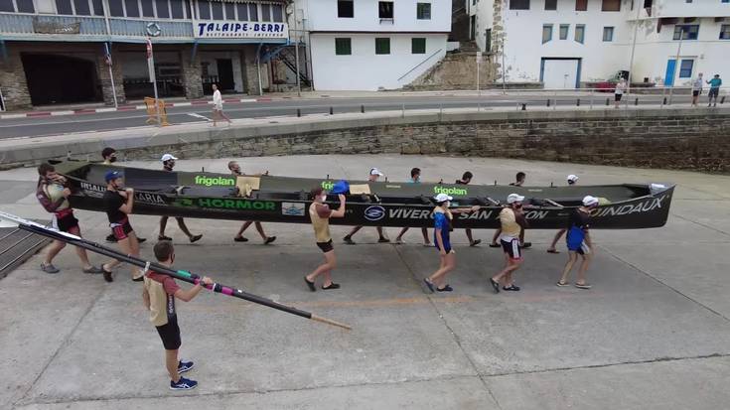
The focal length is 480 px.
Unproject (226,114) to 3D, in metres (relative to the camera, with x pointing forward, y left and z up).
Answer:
(20.83, 5.95, 3.89)

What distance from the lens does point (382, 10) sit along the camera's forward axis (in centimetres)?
3356

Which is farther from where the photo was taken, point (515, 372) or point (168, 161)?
point (168, 161)

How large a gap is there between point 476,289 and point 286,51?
29.9 m

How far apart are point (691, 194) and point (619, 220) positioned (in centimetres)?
1033

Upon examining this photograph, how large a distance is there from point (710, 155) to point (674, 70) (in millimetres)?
14564

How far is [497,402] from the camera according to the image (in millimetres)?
4852

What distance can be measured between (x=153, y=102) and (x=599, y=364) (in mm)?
17915

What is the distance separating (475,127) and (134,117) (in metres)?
14.4

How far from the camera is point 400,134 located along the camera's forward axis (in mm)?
19281

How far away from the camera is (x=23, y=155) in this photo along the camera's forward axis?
13.0 metres

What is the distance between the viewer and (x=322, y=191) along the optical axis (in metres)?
6.77

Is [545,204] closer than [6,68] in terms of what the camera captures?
Yes

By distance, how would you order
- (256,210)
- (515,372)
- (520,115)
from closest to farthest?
(515,372)
(256,210)
(520,115)

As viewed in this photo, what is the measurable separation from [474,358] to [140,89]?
29017 mm

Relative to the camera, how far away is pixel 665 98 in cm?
2358

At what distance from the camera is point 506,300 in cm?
707

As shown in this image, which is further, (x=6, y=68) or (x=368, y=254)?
(x=6, y=68)

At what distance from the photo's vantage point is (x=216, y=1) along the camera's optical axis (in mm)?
27156

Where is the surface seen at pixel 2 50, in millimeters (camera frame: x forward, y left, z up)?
(22375, 16773, 7169)

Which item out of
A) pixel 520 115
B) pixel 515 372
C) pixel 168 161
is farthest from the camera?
pixel 520 115

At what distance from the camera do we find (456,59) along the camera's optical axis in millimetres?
34375

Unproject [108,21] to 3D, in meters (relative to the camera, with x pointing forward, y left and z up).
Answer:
(24.22, 12.83, 9.20)
